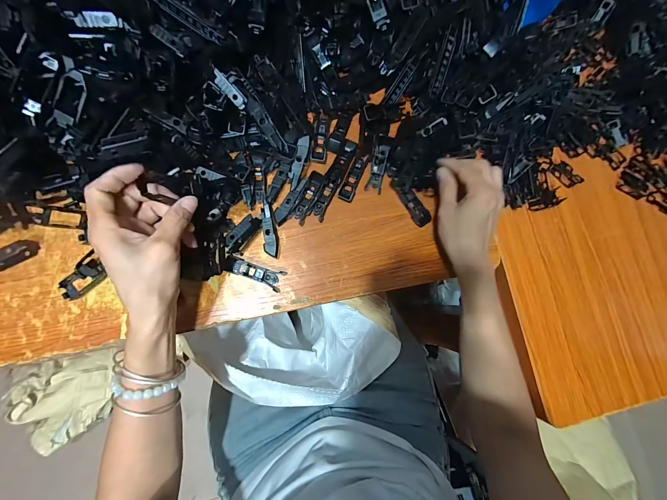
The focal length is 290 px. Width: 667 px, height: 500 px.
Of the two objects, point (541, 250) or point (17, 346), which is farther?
point (541, 250)

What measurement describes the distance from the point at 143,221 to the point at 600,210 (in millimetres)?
555

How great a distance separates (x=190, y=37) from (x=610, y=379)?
0.622 metres

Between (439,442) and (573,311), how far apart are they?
0.251 m

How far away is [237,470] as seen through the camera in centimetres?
37.4

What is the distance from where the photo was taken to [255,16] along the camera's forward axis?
289 mm

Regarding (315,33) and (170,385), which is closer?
(170,385)

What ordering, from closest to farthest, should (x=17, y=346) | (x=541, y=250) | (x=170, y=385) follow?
(x=170, y=385) < (x=17, y=346) < (x=541, y=250)

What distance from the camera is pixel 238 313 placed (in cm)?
33.1

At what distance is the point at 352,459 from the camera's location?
0.307 meters

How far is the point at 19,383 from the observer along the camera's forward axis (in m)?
0.594

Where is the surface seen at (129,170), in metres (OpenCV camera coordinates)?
(-0.170, -0.066, 0.240)

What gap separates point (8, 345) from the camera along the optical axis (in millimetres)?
299

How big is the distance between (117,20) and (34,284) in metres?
0.283

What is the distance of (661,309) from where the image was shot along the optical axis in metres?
0.379

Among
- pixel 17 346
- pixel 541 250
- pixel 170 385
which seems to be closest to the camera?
pixel 170 385

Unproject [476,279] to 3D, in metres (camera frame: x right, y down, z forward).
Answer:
(0.151, 0.032, 0.305)

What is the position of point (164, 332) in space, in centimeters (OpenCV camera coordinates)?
(-14.8, 7.2, 25.1)

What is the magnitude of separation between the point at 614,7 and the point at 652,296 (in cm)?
41.4

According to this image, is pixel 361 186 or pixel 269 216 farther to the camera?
pixel 361 186

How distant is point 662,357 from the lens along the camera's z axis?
370mm

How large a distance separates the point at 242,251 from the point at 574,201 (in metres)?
0.445

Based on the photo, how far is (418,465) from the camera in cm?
34.2
